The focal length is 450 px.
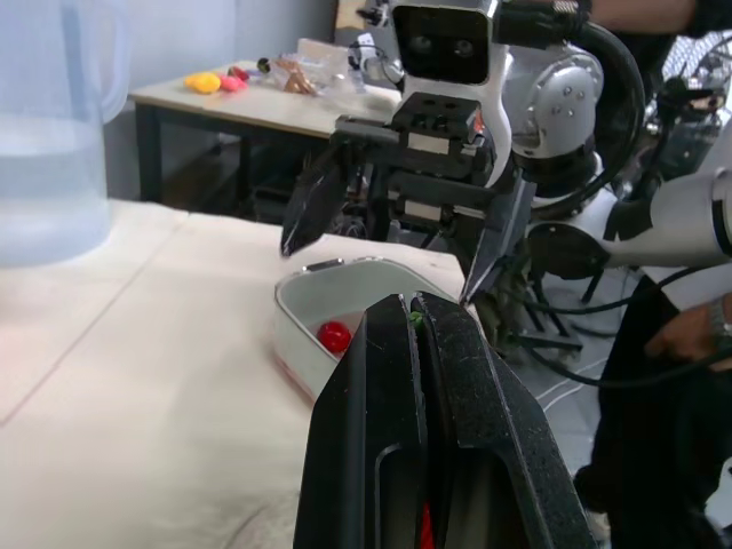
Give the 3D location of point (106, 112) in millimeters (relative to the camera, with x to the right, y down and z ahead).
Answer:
(-308, -194, 524)

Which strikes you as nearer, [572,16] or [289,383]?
[572,16]

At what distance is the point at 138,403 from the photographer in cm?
34.6

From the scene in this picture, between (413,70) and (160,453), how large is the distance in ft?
0.96

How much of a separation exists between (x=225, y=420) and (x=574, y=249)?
0.967 feet

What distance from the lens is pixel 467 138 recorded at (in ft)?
0.67

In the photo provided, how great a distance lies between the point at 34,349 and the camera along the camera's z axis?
14.71 inches

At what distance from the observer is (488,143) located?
214 millimetres

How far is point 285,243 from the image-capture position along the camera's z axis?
22.5cm

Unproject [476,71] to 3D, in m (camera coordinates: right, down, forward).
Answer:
(0.049, -0.092, 0.200)

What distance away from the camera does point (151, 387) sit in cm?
36.1

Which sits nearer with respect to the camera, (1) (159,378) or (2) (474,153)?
(2) (474,153)

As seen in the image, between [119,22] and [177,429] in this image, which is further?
[119,22]

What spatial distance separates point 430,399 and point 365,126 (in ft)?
0.58

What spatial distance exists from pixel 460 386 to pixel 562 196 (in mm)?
282

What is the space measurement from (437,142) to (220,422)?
262mm

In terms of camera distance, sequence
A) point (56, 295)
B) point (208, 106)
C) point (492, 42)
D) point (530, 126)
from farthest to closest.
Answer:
point (208, 106) → point (56, 295) → point (530, 126) → point (492, 42)

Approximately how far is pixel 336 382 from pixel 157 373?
35.7 cm

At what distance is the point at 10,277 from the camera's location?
0.45m

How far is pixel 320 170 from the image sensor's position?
217mm

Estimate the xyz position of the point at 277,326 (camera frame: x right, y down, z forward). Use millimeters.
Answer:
(-73, 41, 366)

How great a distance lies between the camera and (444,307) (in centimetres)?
8.2

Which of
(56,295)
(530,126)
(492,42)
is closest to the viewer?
(492,42)
